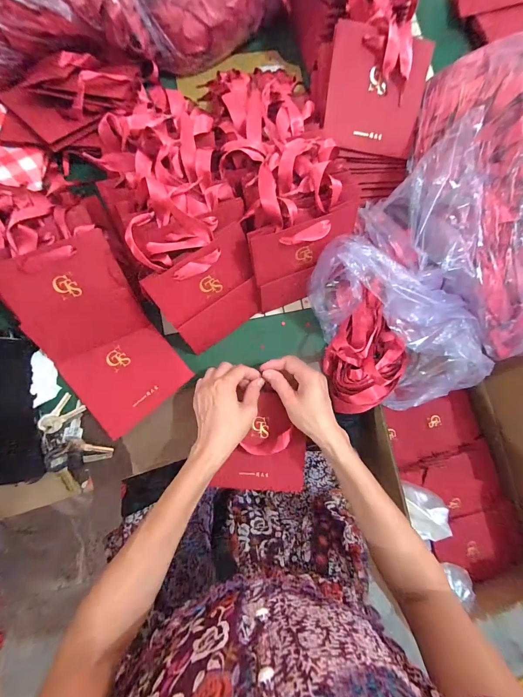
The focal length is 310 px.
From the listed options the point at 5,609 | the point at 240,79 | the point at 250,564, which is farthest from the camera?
the point at 5,609

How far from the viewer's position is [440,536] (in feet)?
1.99

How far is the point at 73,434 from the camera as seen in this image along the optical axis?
423 mm

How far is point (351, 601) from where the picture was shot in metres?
0.33

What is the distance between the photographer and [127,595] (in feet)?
1.02

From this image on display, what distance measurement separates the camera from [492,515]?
72.0 cm

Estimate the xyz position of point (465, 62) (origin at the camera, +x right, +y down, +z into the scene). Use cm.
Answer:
(27.6, -38.7, 41.6)

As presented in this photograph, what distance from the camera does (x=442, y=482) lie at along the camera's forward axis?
0.74 m

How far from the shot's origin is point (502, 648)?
91.0 centimetres

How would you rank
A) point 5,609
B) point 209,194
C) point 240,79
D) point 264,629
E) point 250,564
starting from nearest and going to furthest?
point 264,629, point 209,194, point 250,564, point 240,79, point 5,609

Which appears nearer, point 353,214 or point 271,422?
point 353,214

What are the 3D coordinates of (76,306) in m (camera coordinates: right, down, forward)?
(-0.245, -0.055, 0.407)

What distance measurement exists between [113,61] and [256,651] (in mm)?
762

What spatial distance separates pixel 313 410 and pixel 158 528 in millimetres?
223

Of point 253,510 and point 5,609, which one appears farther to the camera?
point 5,609

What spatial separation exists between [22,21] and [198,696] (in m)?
0.75

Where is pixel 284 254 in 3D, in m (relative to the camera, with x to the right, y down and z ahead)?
(0.030, -0.120, 0.394)

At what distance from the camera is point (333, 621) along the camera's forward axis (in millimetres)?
286

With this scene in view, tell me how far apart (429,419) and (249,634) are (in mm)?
674

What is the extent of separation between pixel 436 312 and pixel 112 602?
49.6cm

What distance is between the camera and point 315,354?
1.543 ft

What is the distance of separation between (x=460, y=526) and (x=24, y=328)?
3.136ft

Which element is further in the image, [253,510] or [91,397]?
[253,510]
